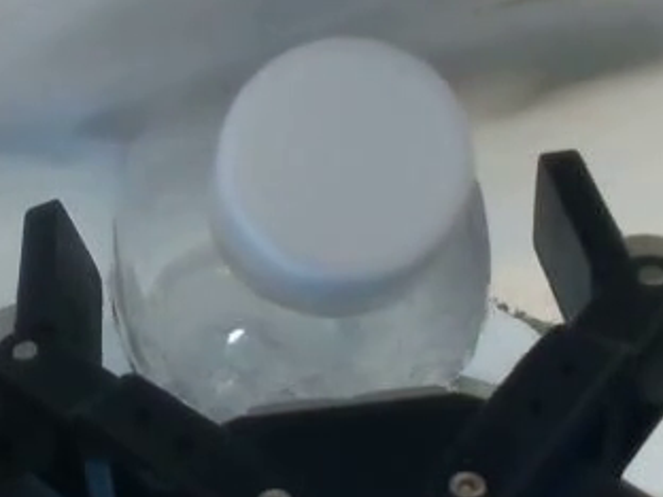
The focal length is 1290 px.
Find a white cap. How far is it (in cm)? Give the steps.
Pixel: (345, 160)
Opposite edges: (236, 272), (436, 72)
Apparent size = √((436 - 236)² + (272 - 72)²) = 283 px
True size ≈ 3.5 cm
Depth = focal length · true size / apparent size = 1290 · 3.5 / 283 = 16.0 cm
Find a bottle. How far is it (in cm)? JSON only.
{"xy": [302, 226], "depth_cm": 15.8}
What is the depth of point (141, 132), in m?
0.250
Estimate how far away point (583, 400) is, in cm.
14.9
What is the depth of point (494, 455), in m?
0.141
